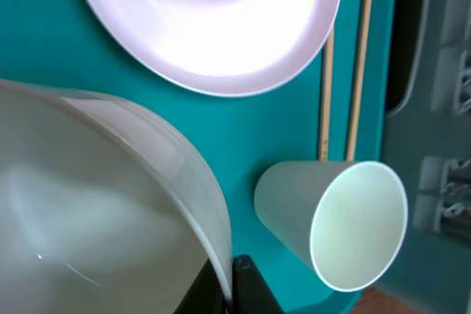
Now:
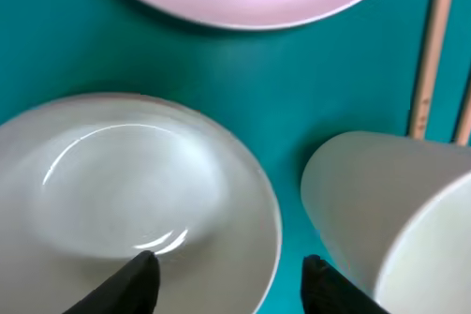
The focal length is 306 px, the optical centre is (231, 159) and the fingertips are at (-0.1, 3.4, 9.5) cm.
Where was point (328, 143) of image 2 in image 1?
[269, 169]
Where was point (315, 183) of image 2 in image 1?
[266, 193]
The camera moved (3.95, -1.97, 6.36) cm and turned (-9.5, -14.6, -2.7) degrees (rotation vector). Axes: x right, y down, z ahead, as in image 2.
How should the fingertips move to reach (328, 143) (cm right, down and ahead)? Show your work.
Same point in image 1: (269, 169)
Lens distortion: small
Without the rotation = (269, 169) rotated by (9.5, 14.6, 2.7) degrees = (354, 121)
Disparity in x = 354 - 328 = 26 px
Pixels from centre = 354 - 231 = 123 px
Depth = (focal length * move right - pixels from centre * move ahead) / disparity = (306 * 3.95 - 123 * 6.36) / 26 = (1208.7 - 782.28) / 26 = 426.42 / 26 = 16.4 cm
Right of the camera = (x - centre x) * depth / focal length = (328 - 231) * 16.4 / 306 = 5.2 cm
Down from the camera = (y - centre y) * depth / focal length = (143 - 159) * 16.4 / 306 = -0.9 cm
Offset = (right, down, depth) - fingertips = (5.2, -0.9, 16.4) - (-0.1, 3.4, 9.5) = (5.3, -4.3, 6.9) cm
Would closing now pinch that exact spot? no
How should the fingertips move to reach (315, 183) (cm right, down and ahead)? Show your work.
Same point in image 1: (266, 193)
Lens distortion: small
Without the rotation = (266, 193) rotated by (9.5, 14.6, 2.7) degrees = (348, 146)
Disparity in y = 146 - 183 = -37 px
Pixels from centre = 146 - 159 = -13 px
Depth = (focal length * move down - pixels from centre * move ahead) / disparity = (306 * (-1.97) - (-13) * 6.36) / (-37) = (-602.82 - (-82.68)) / (-37) = -520.14 / (-37) = 14.1 cm
Right of the camera = (x - centre x) * depth / focal length = (315 - 231) * 14.1 / 306 = 3.9 cm
Down from the camera = (y - centre y) * depth / focal length = (183 - 159) * 14.1 / 306 = 1.1 cm
Offset = (right, down, depth) - fingertips = (3.9, 1.1, 14.1) - (-0.1, 3.4, 9.5) = (4.0, -2.3, 4.6) cm
Would closing now pinch that exact spot? no
